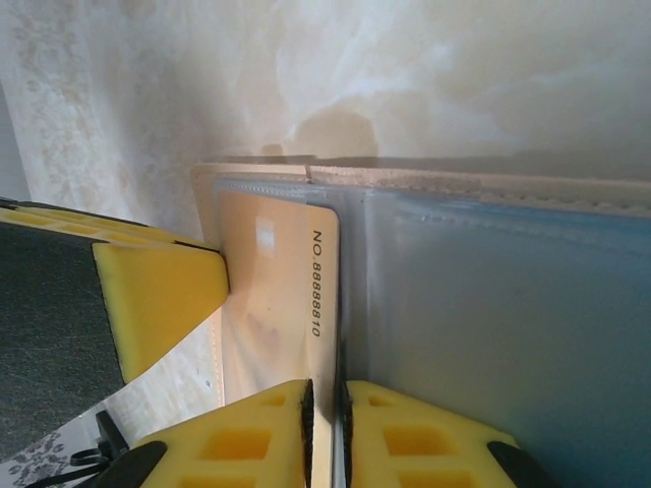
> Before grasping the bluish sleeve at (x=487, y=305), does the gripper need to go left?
nope
